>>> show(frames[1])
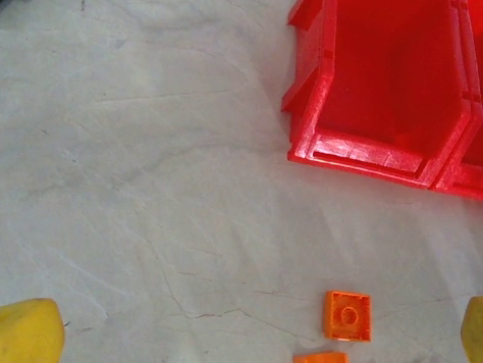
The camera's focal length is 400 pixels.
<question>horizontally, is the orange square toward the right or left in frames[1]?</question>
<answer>right</answer>
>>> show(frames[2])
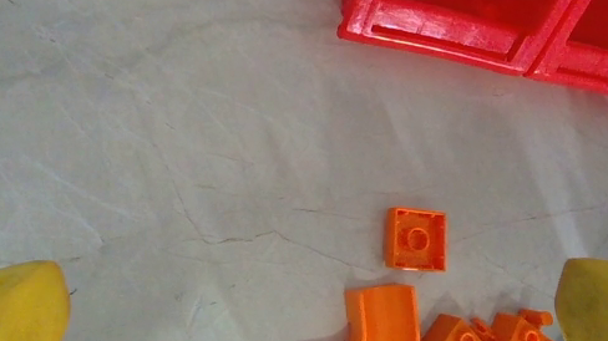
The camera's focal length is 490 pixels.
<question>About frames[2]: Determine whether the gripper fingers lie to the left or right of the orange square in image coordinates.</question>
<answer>left</answer>
